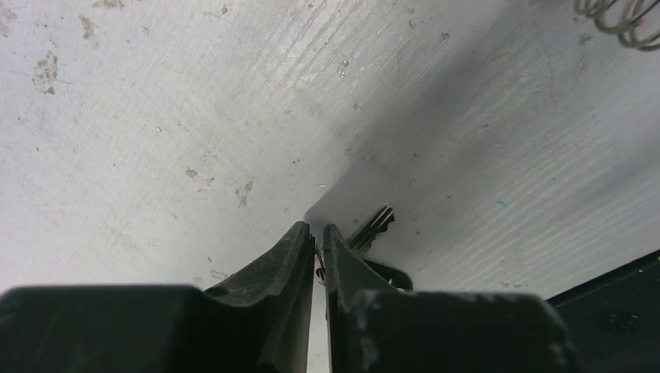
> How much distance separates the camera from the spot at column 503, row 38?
around 10.1 cm
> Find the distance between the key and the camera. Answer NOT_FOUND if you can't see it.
around 14.6 cm
